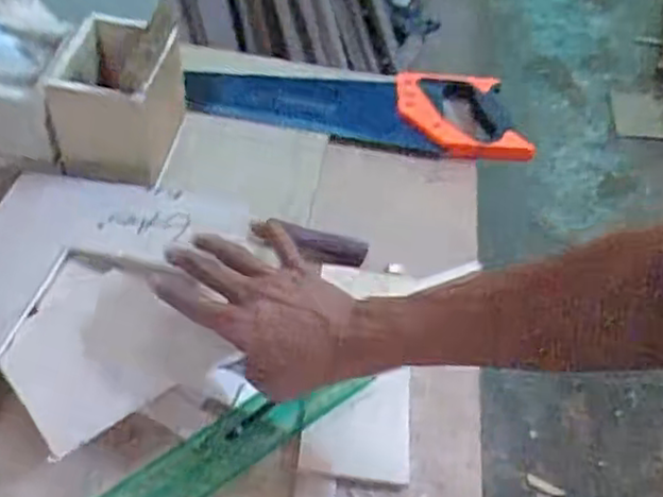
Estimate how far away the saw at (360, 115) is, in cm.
84.2
